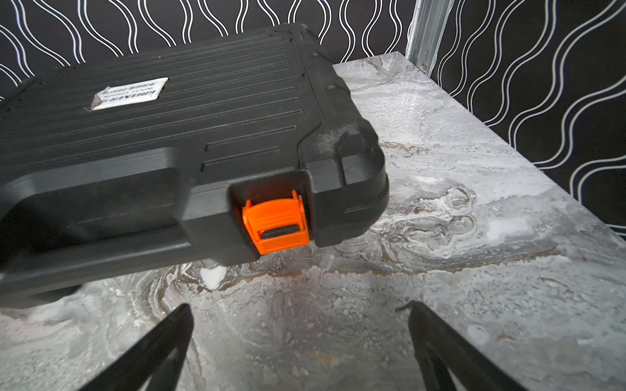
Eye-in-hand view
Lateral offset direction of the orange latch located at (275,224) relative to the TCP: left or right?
left
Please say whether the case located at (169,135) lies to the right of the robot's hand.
no
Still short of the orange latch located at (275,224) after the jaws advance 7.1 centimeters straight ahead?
no
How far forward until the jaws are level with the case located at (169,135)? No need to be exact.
approx. 9 centimeters
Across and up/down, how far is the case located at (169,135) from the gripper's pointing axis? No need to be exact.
10 centimeters left; 5 centimeters up
